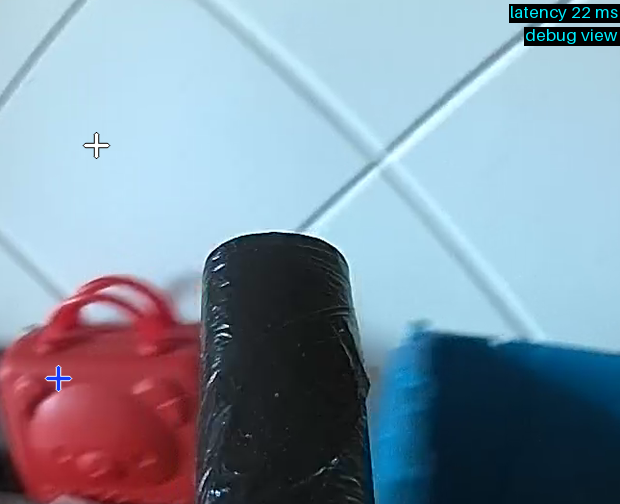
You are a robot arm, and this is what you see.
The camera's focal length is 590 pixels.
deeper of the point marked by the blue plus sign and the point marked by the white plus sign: the point marked by the white plus sign
